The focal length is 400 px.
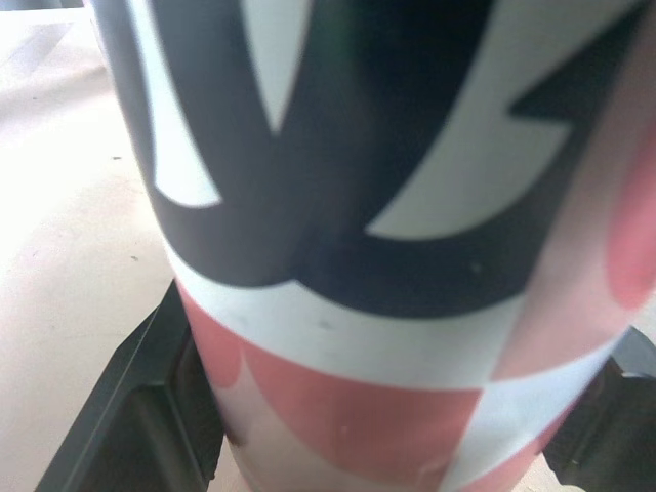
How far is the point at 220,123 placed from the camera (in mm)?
43

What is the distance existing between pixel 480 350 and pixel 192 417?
0.043 metres

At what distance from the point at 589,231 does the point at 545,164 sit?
11 millimetres

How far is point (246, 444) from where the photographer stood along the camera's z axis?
0.063 meters

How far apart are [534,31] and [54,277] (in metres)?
0.169

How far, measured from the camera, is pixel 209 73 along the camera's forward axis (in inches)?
1.61

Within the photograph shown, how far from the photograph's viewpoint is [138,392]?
55 millimetres

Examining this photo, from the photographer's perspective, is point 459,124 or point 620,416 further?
point 620,416

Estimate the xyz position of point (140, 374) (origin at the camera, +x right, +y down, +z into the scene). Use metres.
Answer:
(-0.027, 0.019, 0.057)

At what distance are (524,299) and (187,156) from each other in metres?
0.043

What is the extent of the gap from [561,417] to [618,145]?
0.044 meters

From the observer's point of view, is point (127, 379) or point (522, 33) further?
point (127, 379)

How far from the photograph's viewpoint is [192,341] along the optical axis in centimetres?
6.2

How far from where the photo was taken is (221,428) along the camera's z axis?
7.0 cm

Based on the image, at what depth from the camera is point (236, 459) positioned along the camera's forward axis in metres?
0.075

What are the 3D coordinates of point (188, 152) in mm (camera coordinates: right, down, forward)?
(-17, -11, 47)

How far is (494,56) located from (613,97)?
0.012 meters

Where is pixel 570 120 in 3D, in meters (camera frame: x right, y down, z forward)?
(0.022, -0.011, 0.037)

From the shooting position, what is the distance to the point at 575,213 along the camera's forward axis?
1.65 inches

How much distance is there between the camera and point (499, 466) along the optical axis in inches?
2.42
